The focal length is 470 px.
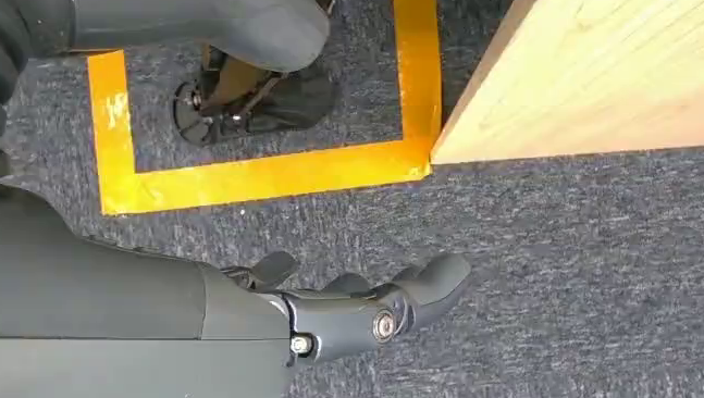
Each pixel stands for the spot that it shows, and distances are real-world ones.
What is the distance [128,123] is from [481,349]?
0.56m

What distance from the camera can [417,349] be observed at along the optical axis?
61.2cm

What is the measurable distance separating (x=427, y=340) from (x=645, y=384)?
0.937 ft

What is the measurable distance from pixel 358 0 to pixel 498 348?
0.49 m

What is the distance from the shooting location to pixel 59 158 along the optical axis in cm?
63.2

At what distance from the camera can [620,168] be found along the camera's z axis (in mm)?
616

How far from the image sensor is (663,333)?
60.6 cm

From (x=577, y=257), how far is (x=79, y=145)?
2.230ft

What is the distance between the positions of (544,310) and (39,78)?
0.75 meters

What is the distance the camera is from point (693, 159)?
0.61 meters

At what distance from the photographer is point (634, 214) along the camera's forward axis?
614mm

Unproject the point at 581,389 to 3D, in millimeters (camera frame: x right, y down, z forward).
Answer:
(297, 247, 603)

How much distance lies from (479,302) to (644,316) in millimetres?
213

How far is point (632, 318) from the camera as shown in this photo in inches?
23.92

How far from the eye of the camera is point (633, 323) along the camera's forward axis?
0.61 meters

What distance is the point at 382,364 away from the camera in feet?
2.01

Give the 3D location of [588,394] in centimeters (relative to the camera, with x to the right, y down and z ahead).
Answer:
(30.5, 25.3, 60.3)

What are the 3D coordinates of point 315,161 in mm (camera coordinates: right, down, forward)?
(-49, -49, 624)
